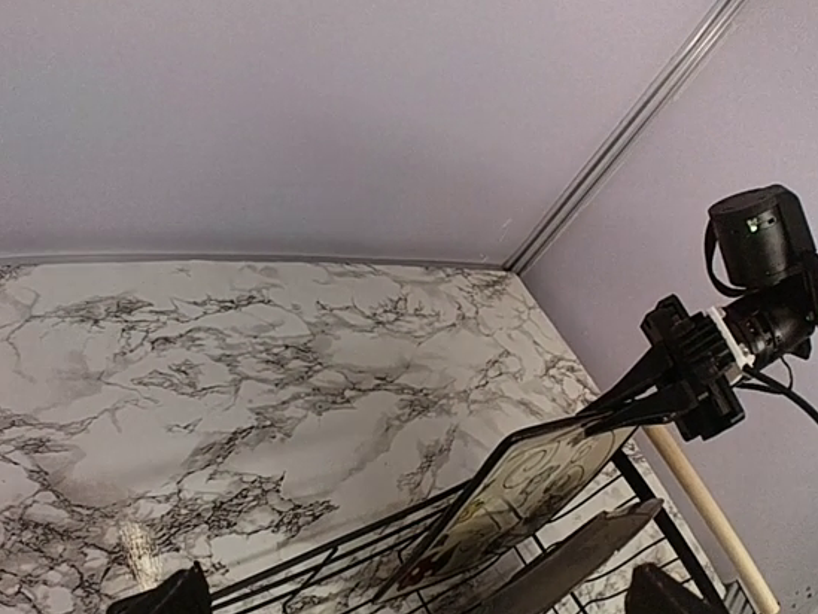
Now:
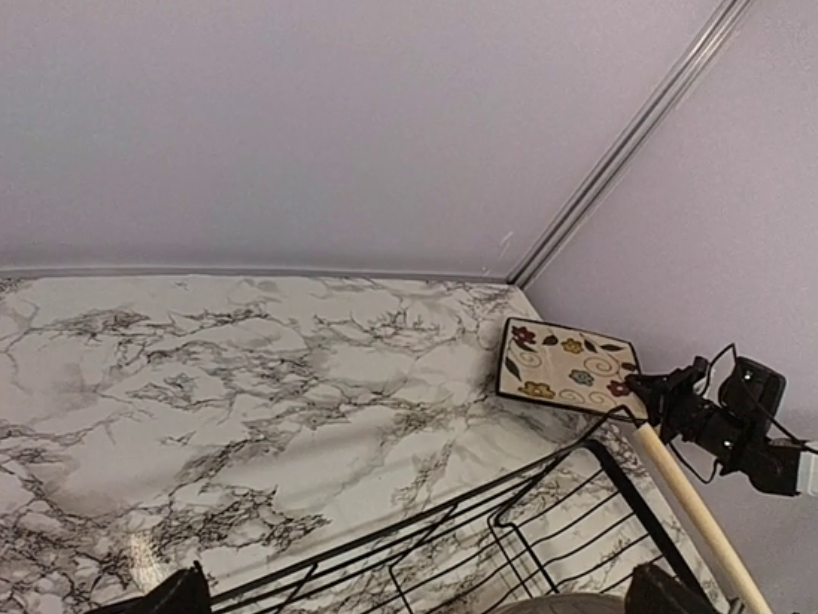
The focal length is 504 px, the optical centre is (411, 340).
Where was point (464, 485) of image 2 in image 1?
[468, 470]
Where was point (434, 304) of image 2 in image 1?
[434, 290]
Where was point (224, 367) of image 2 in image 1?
[228, 353]
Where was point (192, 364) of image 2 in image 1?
[197, 350]
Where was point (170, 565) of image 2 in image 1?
[180, 554]
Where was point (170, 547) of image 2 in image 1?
[180, 536]
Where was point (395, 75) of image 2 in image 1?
[401, 61]
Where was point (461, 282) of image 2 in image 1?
[459, 268]
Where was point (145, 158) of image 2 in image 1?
[148, 142]
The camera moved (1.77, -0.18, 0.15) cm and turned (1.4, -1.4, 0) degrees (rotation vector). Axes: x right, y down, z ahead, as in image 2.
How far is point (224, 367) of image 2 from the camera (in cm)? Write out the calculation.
In image 1: (228, 353)
Lens distortion: too large to triangulate
Estimated depth ≈ 49.0 cm
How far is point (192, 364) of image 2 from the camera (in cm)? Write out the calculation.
In image 1: (197, 350)
Lens distortion: too large to triangulate
Estimated depth ≈ 47.3 cm
